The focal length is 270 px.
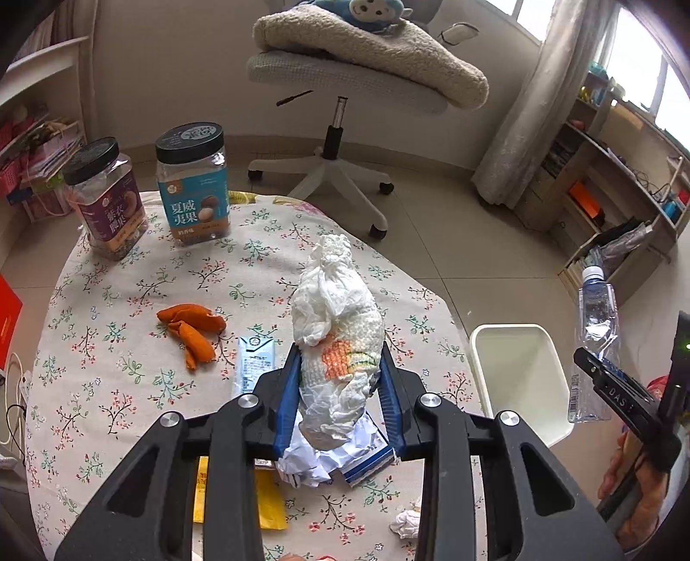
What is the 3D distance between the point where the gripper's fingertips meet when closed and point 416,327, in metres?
0.238

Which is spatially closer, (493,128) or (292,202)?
(292,202)

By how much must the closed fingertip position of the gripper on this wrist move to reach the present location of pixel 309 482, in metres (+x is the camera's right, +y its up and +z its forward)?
(-0.024, -0.127, 0.043)

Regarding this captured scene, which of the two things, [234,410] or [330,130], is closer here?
[234,410]

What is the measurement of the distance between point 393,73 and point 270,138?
79.7 cm

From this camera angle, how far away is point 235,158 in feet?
3.376

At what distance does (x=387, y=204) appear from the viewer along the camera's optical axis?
1.015m

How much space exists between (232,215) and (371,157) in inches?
40.70

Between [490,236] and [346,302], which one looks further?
[490,236]

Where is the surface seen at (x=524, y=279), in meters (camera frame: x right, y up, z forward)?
(0.800, 0.028, 0.948)

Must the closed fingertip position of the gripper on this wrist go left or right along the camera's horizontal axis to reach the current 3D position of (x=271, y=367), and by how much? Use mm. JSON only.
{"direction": "left", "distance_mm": 59}

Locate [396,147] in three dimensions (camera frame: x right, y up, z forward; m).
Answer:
(0.295, 0.709, 1.211)

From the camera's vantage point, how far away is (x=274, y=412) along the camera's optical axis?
0.240 ft

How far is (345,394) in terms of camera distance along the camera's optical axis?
0.298 feet

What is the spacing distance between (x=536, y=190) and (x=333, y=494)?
1.663 metres

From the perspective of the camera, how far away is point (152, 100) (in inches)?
28.15

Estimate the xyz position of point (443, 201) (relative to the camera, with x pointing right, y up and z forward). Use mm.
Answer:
(500, 402, 1159)

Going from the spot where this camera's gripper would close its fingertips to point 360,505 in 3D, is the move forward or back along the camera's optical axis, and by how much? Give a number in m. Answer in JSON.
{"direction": "forward", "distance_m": 0.064}

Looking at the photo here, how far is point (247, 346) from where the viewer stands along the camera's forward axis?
0.227 meters

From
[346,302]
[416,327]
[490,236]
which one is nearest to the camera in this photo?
[346,302]

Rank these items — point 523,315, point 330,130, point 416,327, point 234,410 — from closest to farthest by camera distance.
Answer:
point 234,410 < point 416,327 < point 330,130 < point 523,315

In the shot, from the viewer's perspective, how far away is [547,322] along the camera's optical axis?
818mm

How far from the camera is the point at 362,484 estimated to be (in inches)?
8.28

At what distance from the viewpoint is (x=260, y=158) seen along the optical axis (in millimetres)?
1067

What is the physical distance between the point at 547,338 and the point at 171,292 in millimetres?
629

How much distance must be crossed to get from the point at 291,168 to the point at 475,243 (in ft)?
2.583

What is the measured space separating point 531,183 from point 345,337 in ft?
5.446
